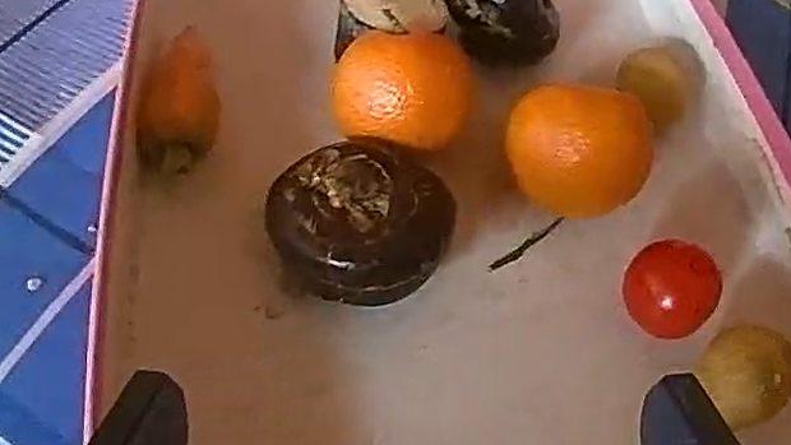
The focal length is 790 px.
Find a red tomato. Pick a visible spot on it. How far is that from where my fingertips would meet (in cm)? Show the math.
Where the fingertips would meet: pixel (409, 376), depth ≈ 13.1 cm
Red tomato: pixel (669, 282), depth ≈ 18.6 cm
Forward = object depth − fingertip depth = 18.6 − 13.1 = 5.5 cm
Right of the fingertips ≈ 6.4 cm
Down from the fingertips ≈ -0.7 cm
Total distance = √(forward² + right² + down²) = √(5.5² + 6.4² + (-0.7)²) = 8.5 cm
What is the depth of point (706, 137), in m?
0.248
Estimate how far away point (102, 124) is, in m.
0.211
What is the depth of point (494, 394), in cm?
18.0
